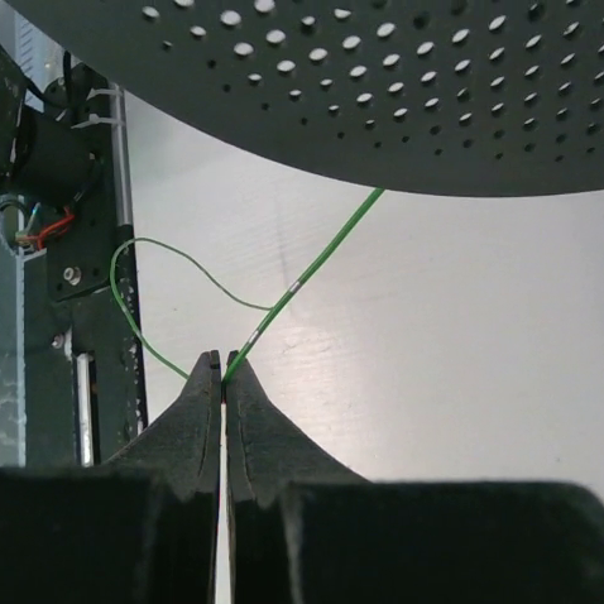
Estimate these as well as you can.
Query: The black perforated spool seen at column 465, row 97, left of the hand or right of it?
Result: Right.
